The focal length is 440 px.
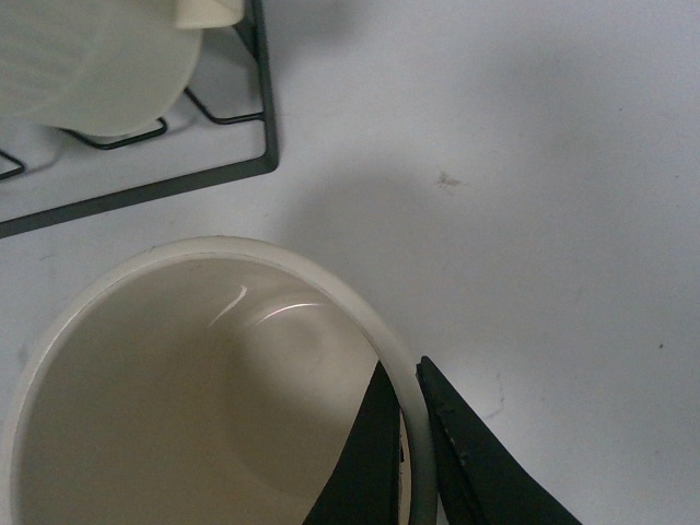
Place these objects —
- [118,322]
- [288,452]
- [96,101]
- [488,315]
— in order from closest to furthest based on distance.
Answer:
[118,322], [96,101], [288,452], [488,315]

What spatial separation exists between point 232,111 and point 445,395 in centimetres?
17.8

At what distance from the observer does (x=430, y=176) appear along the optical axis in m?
0.190

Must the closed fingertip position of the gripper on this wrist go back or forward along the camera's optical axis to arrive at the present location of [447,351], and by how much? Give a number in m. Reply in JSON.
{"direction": "forward", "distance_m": 0.072}

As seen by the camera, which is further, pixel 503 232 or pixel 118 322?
pixel 503 232

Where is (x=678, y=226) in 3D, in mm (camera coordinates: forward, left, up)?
(163, -124, 15)

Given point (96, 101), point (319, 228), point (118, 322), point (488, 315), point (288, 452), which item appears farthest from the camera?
point (319, 228)

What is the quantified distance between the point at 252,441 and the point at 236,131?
14.0cm

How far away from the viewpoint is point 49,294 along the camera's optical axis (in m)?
0.221

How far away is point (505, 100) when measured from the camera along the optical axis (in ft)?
0.621

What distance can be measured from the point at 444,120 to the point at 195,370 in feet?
0.476

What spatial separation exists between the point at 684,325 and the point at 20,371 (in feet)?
0.964

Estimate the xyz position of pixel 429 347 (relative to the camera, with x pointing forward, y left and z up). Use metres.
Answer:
(0.175, -0.032, -0.032)

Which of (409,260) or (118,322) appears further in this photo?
(409,260)

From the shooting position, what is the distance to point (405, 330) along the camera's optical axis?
0.178 metres

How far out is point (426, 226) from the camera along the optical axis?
7.30 inches

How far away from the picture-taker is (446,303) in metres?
0.177

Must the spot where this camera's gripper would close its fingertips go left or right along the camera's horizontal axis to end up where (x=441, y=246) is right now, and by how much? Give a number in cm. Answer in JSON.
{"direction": "right", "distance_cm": 3.0}

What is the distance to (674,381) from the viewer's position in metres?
0.153

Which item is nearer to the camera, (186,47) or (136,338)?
(136,338)

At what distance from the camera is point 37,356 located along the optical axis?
93 mm

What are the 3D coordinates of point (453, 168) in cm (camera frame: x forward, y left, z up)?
(18.8, -4.4, 4.3)

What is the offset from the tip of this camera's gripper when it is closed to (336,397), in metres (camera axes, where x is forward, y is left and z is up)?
(0.053, 0.013, -0.023)

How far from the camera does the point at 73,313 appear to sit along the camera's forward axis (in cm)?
9.3

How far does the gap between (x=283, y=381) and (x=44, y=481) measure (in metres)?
0.074

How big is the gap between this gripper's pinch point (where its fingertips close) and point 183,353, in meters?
0.072
